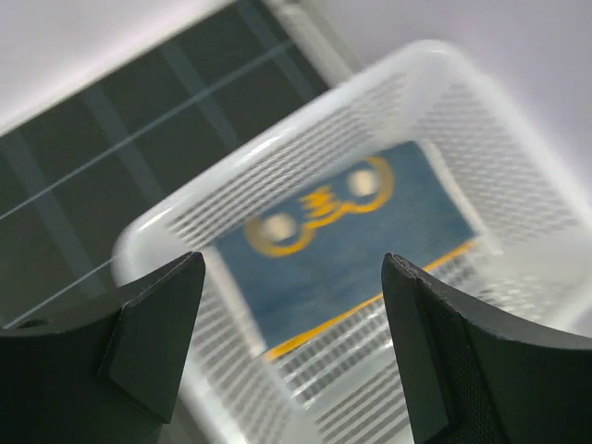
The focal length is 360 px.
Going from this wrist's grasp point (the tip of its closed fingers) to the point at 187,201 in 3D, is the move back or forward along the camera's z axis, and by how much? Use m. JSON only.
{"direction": "forward", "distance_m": 0.144}

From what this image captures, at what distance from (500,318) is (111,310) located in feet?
0.30

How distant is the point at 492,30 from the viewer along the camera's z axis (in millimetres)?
266

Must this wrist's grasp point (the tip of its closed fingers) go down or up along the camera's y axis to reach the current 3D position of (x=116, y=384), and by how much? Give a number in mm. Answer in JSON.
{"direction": "down", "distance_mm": 19}

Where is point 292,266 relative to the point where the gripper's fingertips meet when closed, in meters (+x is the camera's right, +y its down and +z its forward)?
(-0.002, 0.029, 0.227)

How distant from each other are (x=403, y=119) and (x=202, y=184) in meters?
0.22

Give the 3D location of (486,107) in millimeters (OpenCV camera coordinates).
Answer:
(162, -97, 308)

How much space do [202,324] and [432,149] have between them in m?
0.28

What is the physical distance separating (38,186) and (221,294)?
23.3 centimetres

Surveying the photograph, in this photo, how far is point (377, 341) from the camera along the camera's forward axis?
1.221 feet

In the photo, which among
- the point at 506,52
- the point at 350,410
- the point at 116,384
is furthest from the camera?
the point at 350,410

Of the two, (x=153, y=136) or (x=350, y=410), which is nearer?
(x=350, y=410)

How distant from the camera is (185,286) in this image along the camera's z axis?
0.12 metres

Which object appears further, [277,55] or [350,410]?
[277,55]

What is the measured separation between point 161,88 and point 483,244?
39.6cm

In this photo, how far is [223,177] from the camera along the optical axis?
29.5 cm

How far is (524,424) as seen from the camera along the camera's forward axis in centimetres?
6.1

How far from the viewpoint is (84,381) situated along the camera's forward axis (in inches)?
2.70

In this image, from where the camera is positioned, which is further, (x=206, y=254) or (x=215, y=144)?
(x=215, y=144)

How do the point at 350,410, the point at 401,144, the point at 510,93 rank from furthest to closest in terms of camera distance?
1. the point at 401,144
2. the point at 350,410
3. the point at 510,93

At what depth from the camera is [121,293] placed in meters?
0.10

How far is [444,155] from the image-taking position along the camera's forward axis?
36.9 centimetres

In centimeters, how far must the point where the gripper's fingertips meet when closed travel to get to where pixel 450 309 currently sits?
7.2

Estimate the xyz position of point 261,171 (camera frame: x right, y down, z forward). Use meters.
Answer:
(-0.033, -0.045, 0.328)

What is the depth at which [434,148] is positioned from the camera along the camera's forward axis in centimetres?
37.4

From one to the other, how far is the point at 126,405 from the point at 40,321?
0.03 metres

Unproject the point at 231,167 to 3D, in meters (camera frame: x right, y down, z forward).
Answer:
(-0.053, -0.044, 0.295)
